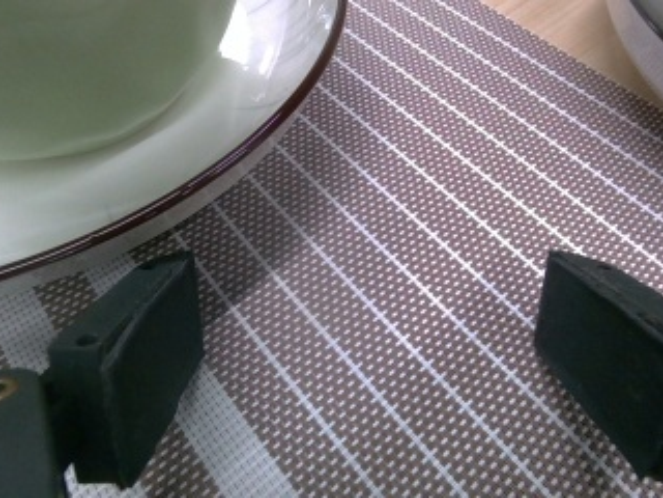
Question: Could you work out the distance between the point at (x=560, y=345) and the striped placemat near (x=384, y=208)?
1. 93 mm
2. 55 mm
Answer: 2. 55 mm

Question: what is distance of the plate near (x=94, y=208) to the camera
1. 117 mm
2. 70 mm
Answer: 1. 117 mm

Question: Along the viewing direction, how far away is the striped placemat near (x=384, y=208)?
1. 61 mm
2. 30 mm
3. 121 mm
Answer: 3. 121 mm

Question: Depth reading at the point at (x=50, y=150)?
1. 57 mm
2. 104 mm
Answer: 2. 104 mm

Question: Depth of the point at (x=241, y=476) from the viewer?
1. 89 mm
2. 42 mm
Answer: 1. 89 mm

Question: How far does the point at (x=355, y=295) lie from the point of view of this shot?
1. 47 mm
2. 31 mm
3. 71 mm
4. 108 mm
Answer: 4. 108 mm

